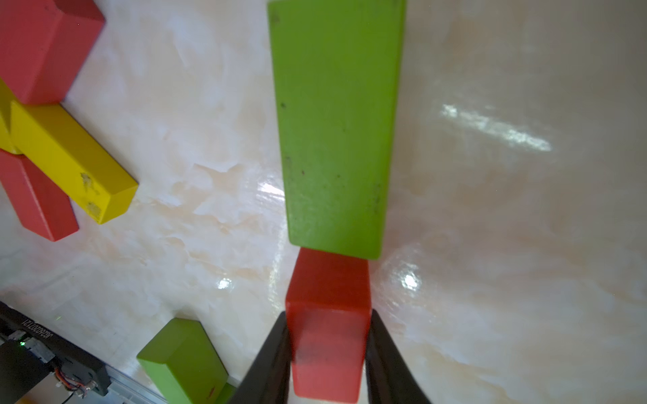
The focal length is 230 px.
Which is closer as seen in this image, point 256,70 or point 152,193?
point 256,70

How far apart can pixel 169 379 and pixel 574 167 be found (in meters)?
0.235

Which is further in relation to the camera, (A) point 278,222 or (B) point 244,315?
(B) point 244,315

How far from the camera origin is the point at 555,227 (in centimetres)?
8.0

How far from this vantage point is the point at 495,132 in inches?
2.92

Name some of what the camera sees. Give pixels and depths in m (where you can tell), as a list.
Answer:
- small red oblong painted block (327, 280)
- green oblong block (336, 122)
- glossy marble-look tabletop (491, 209): 0.084 m

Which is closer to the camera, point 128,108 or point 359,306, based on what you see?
point 359,306

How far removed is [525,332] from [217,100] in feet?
0.538

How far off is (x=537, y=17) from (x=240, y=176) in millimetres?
116

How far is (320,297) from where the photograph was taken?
0.077 meters

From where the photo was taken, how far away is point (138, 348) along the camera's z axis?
225 millimetres

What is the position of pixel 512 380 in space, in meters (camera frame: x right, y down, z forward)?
(0.092, 0.085, 0.111)

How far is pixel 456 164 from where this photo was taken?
81mm

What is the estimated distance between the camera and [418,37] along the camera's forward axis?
0.071m

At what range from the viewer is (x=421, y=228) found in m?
0.094

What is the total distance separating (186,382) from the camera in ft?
0.510

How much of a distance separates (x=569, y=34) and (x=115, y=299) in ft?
1.020

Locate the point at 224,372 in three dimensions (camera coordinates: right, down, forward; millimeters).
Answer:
(-82, 134, 184)
